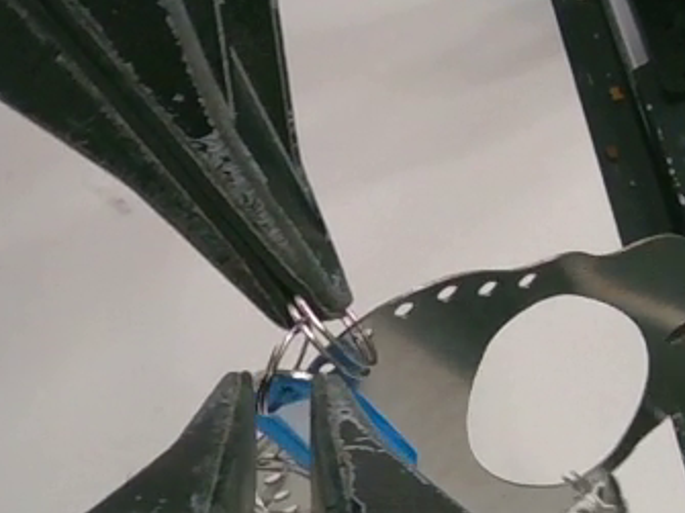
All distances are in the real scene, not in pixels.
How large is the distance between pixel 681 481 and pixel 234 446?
36.6cm

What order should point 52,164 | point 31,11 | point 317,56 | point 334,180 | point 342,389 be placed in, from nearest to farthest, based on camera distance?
point 31,11 < point 342,389 < point 334,180 < point 317,56 < point 52,164

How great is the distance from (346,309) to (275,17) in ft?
0.18

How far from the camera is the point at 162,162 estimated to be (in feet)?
0.42

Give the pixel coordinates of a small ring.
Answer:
(322, 334)

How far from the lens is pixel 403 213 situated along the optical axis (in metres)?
0.56

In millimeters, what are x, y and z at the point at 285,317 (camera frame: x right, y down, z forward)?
(-10, 10, 148)

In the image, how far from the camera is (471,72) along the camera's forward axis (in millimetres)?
592

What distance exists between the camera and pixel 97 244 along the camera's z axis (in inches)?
25.54

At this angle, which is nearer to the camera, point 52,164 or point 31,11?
point 31,11

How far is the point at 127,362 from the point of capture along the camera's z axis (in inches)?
22.97

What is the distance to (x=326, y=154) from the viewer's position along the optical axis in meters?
0.60

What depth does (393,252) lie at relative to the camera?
0.55 meters

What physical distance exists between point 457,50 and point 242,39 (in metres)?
0.47

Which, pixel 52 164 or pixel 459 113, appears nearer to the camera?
pixel 459 113

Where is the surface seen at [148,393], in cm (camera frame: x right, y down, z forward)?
(-12.7, 8.9, 56.3)

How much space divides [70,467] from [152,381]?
3.02 inches

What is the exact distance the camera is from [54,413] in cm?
58.4
